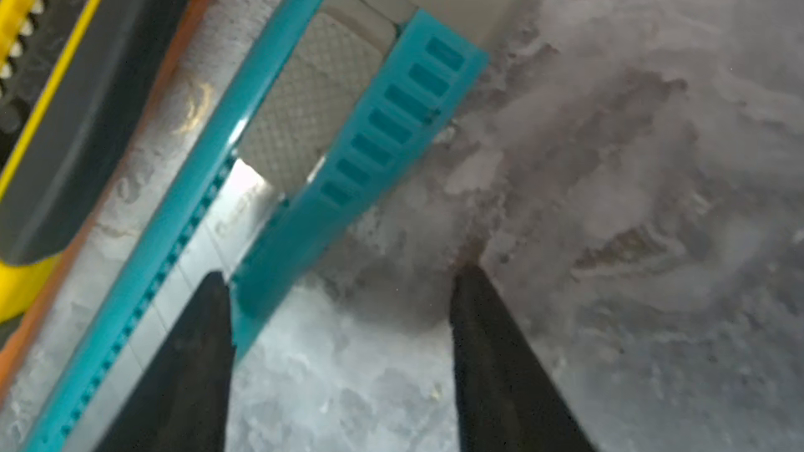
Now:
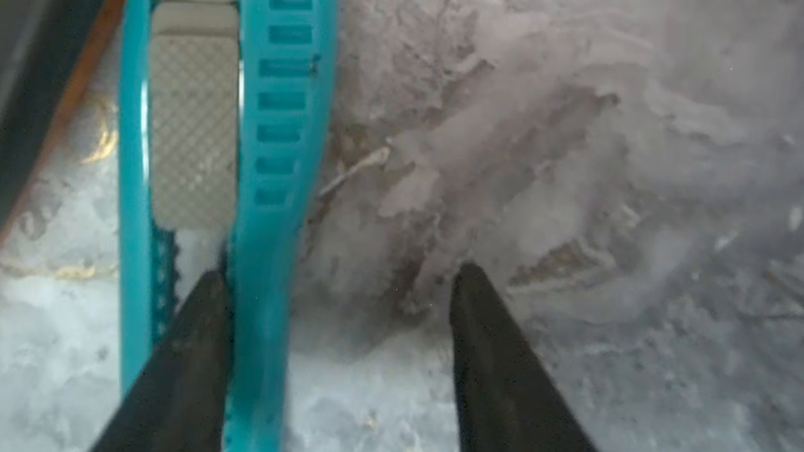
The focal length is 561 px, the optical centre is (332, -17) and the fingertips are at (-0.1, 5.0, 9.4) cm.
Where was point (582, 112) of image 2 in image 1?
[648, 97]
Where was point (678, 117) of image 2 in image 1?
[749, 104]
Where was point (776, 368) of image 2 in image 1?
out of view
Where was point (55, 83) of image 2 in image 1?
[154, 58]
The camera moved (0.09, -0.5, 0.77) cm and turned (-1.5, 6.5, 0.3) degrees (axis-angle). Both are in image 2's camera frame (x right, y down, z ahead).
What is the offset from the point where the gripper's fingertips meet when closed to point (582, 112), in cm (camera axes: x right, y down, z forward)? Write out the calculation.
Match in image 1: (648, 97)
Lens distortion: small
Without the rotation = (648, 97) rotated by (1.5, -6.5, -0.3) degrees = (568, 75)
Shift in y = 75 - 112 = -37 px
Pixels from centre = 75 - (-17) = 92 px
Depth = (focal length * move down - pixels from centre * move ahead) / shift = (561 * (-0.5) - 92 * 0.77) / (-37) = (-280.5 - 70.84) / (-37) = -351.34 / (-37) = 9.5 cm
Right of the camera = (x - centre x) * depth / focal length = (582 - 332) * 9.5 / 561 = 4.2 cm
Down from the camera = (y - centre y) * depth / focal length = (112 - (-17)) * 9.5 / 561 = 2.2 cm
Offset = (right, down, depth) - fingertips = (4.2, 2.2, 9.5) - (-0.1, 5.0, 9.4) = (4.3, -2.8, 0.1) cm
Would the fingertips close on that exact spot? no
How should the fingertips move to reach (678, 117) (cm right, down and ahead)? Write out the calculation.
Match in image 1: (749, 104)
Lens distortion: small
Without the rotation = (749, 104) rotated by (1.5, -6.5, -0.3) degrees = (656, 79)
Shift in y = 79 - 117 = -38 px
Pixels from centre = 79 - (-17) = 96 px
Depth = (focal length * move down - pixels from centre * move ahead) / shift = (561 * (-0.5) - 96 * 0.77) / (-38) = (-280.5 - 73.92) / (-38) = -354.42 / (-38) = 9.3 cm
Right of the camera = (x - centre x) * depth / focal length = (678 - 332) * 9.3 / 561 = 5.7 cm
Down from the camera = (y - centre y) * depth / focal length = (117 - (-17)) * 9.3 / 561 = 2.2 cm
Offset = (right, down, depth) - fingertips = (5.7, 2.2, 9.3) - (-0.1, 5.0, 9.4) = (5.8, -2.8, -0.1) cm
Would the fingertips close on that exact spot? no
